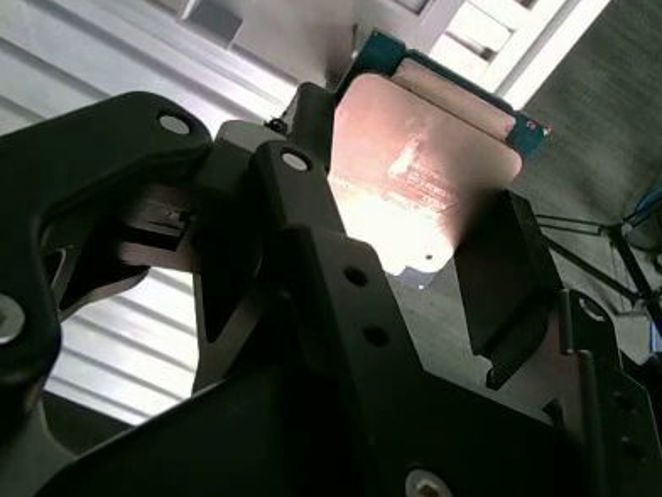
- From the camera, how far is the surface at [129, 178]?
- 9.3 cm
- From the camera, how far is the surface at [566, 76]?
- 127.0 cm
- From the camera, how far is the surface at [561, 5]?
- 39.2 cm
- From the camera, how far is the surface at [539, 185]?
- 142.2 cm
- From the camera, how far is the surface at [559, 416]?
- 9.2 cm
